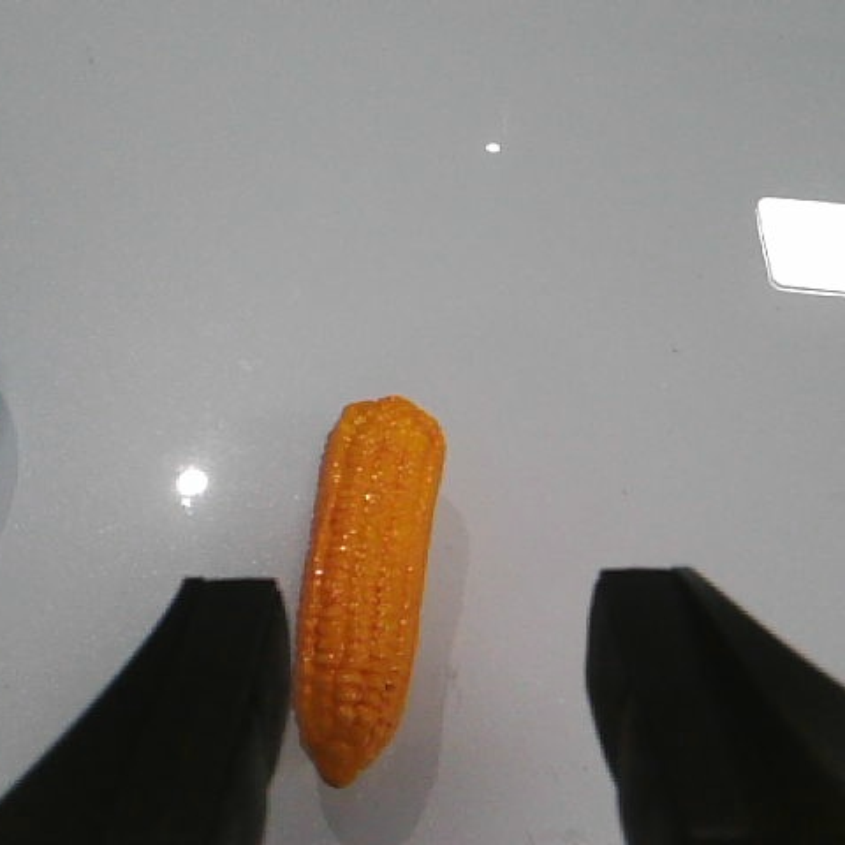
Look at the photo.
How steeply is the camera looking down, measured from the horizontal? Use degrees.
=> 56
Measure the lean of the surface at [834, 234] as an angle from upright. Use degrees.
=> 89
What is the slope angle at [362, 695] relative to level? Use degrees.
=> 24
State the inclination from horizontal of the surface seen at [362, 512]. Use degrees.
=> 3
